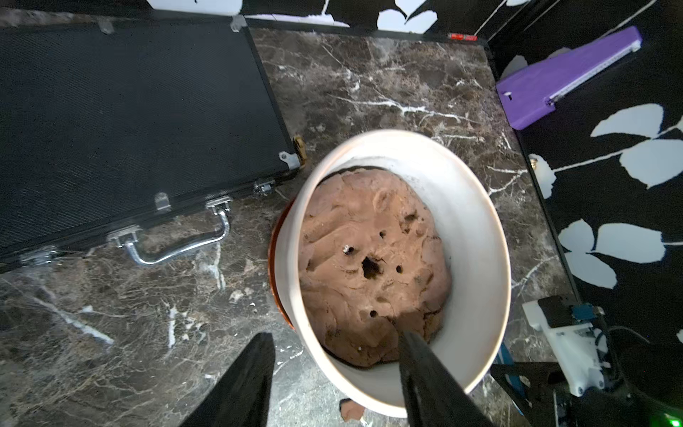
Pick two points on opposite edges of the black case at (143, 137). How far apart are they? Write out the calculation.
Real size ≈ 21.4 cm
Edge pixels: (136, 21), (150, 225)
Size in the image = √((150 - 136)² + (225 - 21)²) = 204 px
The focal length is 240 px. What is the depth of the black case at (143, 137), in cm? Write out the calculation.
Distance = focal length × real size / size in the image = 240 × 21.4 / 204 = 25.2 cm
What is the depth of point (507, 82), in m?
0.523
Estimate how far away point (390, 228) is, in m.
0.246
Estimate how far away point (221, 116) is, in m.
0.275
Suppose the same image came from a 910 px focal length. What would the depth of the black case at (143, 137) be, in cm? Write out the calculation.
Distance = focal length × real size / size in the image = 910 × 21.4 / 204 = 95.5 cm
